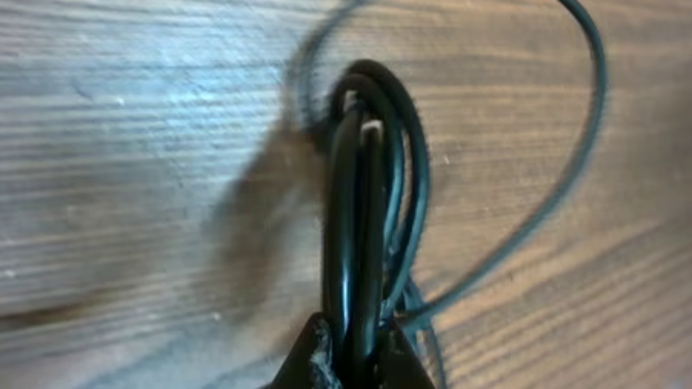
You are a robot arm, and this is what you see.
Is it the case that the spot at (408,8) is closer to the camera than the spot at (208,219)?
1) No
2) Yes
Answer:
1) No
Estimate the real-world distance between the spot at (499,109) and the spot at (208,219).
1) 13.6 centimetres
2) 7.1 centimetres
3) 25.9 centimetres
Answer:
1) 13.6 centimetres
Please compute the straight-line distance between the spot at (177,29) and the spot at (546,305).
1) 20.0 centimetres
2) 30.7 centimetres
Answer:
1) 20.0 centimetres
